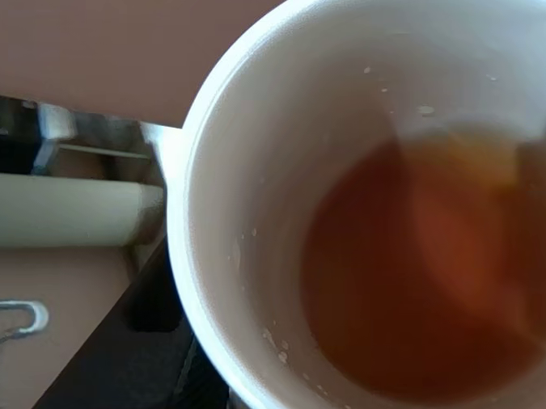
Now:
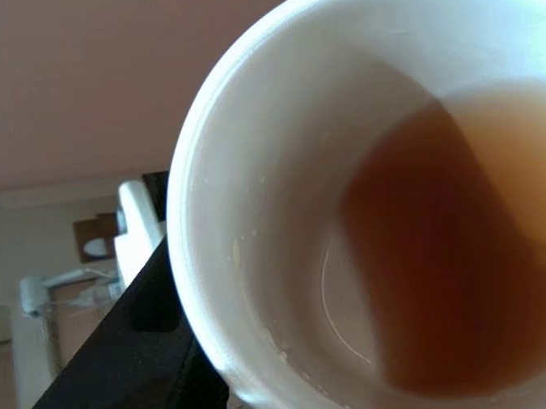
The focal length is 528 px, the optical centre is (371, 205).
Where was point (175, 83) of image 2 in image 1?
[66, 2]
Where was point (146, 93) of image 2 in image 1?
out of view
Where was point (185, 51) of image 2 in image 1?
out of view
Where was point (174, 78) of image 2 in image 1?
out of view
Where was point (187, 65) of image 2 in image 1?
out of view
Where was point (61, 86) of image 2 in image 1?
out of view
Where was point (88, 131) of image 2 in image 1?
out of view
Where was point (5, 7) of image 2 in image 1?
out of view
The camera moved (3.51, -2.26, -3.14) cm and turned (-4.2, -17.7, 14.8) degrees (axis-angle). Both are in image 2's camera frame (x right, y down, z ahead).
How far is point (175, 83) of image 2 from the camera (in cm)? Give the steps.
Same point in image 1: (66, 2)
Lens distortion: small
Without the rotation = (66, 2) rotated by (4.2, 17.7, -14.8) degrees = (210, 43)
Disparity in y = 43 − 83 = -40 px
Pixels from centre = 43 − 205 = -162 px
Depth = (focal length × move down − pixels from centre × move ahead) / disparity = (528 × (-2.26) − (-162) × (-3.14)) / (-40) = (-1193.28 − 508.68) / (-40) = -1701.96 / (-40) = 42.5 cm
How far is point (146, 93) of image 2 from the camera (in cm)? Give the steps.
Same point in image 1: out of view, so can't triangulate
Estimated depth ≈ 41.4 cm
